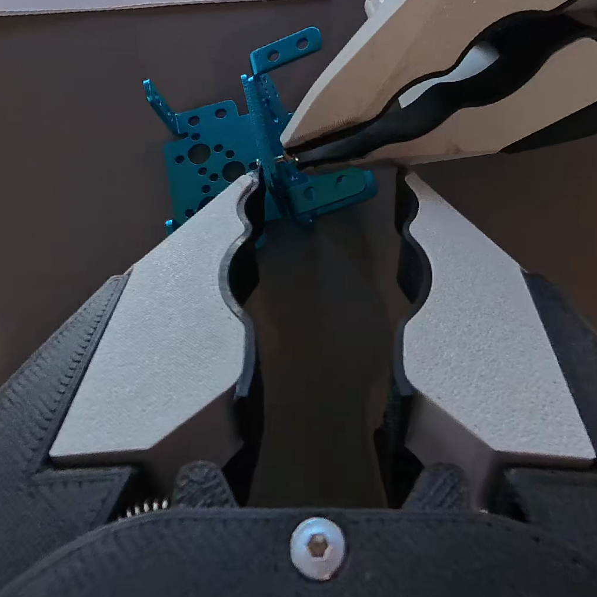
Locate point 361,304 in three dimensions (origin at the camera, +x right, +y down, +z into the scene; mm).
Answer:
(22, -1, 160)

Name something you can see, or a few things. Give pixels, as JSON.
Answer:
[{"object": "blue perforated metal bracket assembly", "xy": [257, 161]}]

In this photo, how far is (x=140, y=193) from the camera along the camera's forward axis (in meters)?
0.163

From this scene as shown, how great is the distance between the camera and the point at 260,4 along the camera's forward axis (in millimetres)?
186

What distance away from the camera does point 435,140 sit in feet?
0.427

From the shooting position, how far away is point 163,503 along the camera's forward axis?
7.5 cm

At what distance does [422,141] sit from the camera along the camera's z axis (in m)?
0.129

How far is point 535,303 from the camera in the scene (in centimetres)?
8.4

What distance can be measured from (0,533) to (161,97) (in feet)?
0.441

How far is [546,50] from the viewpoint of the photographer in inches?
4.69

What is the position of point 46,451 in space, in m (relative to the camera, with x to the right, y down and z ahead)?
(-0.033, 0.019, 0.071)

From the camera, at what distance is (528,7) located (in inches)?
4.25

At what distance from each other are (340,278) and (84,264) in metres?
0.083
